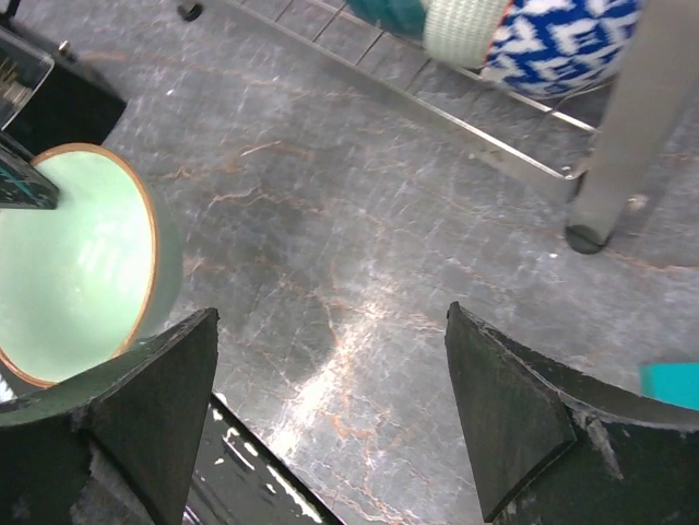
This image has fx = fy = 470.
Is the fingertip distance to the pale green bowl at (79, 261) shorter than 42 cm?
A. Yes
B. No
A
